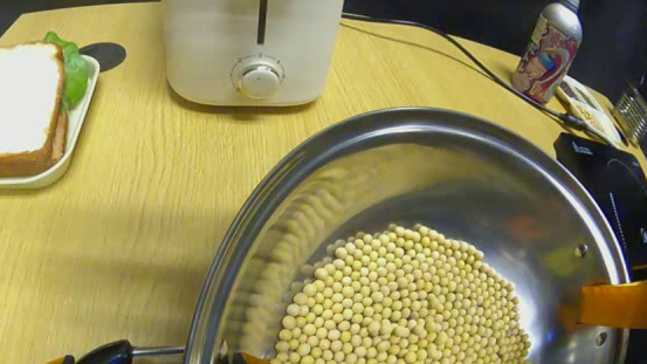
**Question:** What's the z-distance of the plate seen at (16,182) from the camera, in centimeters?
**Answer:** 16.2 cm.

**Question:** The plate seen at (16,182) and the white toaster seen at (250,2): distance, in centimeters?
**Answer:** 19.1 cm.

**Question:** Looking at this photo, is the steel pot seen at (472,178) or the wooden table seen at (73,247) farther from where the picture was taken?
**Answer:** The steel pot.

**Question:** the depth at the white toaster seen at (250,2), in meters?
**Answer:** 0.207 m.

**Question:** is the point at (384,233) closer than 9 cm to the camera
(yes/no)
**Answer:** No.

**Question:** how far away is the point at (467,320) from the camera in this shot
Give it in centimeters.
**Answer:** 20.3 cm.

